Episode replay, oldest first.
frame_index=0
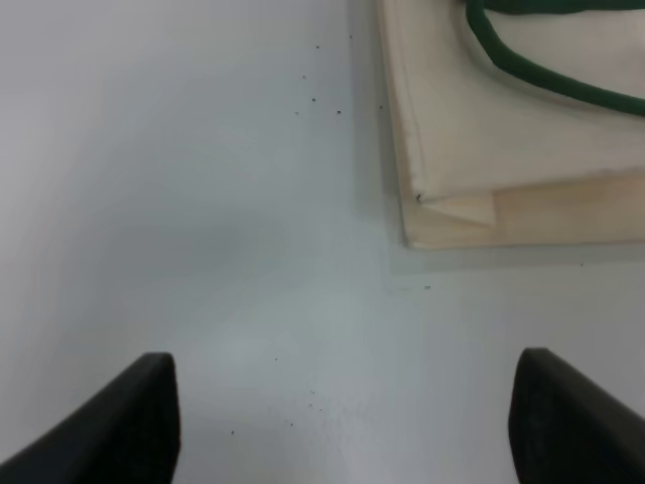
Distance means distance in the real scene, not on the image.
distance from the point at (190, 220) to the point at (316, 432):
17.6 centimetres
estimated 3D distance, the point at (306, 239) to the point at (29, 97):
26.7 centimetres
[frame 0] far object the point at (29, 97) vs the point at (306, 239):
the point at (29, 97)
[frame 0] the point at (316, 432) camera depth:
35.8 centimetres
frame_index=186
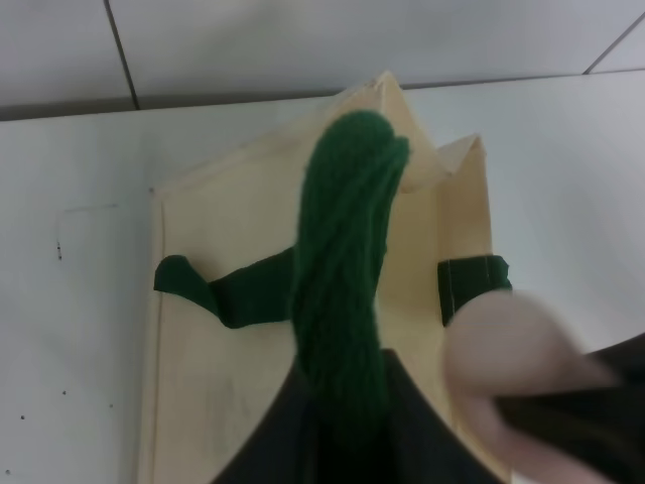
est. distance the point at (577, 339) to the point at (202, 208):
31.9 centimetres
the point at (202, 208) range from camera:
47.9 centimetres
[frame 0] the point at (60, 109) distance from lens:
49.8 centimetres
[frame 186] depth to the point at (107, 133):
50.5 centimetres
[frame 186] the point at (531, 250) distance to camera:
52.3 centimetres
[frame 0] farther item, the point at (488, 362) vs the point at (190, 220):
the point at (190, 220)
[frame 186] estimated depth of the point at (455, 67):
54.0 centimetres
